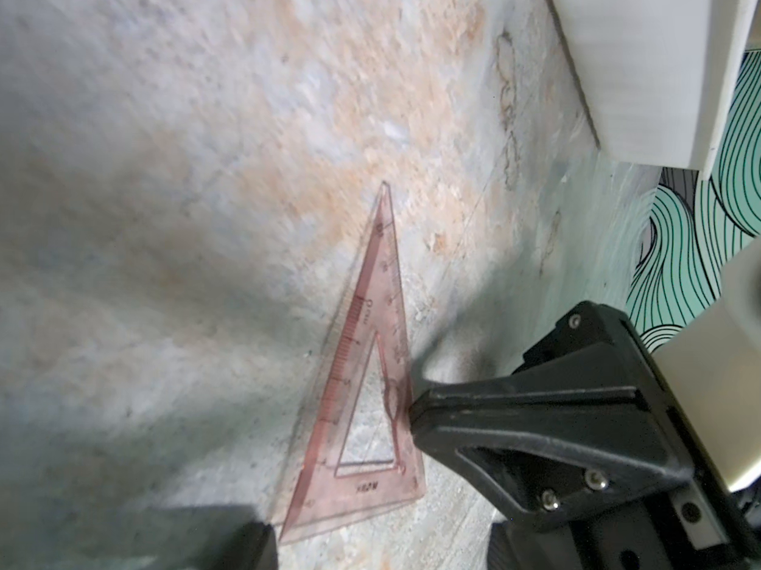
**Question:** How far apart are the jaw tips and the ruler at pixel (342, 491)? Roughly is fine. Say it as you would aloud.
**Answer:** Twenty-six millimetres.

